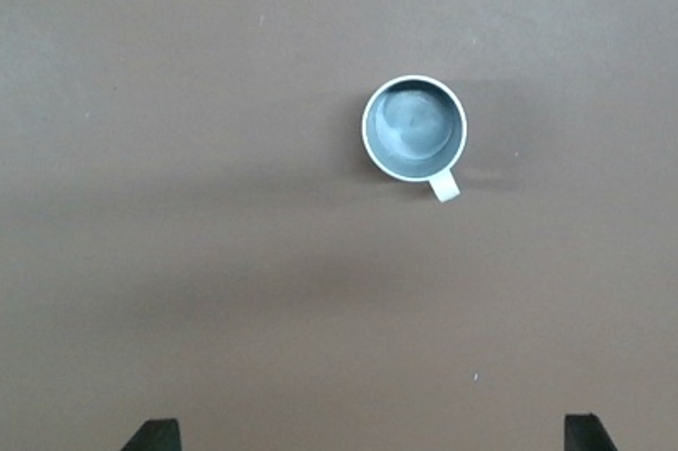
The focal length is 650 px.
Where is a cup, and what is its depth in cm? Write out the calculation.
Location: (412, 119)
Endpoints: (363, 130), (464, 143)
Apparent size = sqrt((464 - 363)**2 + (143 - 130)**2) = 102 px
Real size ~ 8.9 cm
Depth = focal length * real size / apparent size = 650 * 8.9 / 102 = 56.7 cm
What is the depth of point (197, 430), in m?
0.66
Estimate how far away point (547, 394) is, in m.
0.65
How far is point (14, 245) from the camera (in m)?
0.62
